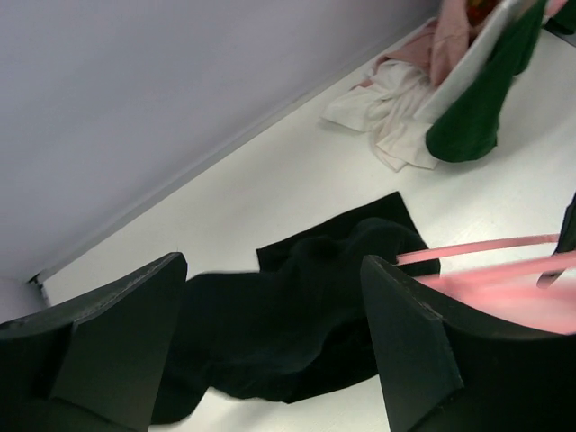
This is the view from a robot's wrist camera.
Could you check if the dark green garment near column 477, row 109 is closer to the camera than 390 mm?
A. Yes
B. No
B. No

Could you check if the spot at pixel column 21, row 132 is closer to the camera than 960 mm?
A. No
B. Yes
B. Yes

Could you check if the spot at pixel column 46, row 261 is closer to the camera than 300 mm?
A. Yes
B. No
B. No

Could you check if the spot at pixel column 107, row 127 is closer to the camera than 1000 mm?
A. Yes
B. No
A. Yes

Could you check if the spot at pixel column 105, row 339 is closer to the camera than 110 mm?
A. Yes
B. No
A. Yes

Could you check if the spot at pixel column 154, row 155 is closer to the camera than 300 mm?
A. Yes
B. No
B. No

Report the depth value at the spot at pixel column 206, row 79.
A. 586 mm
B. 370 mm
A. 586 mm

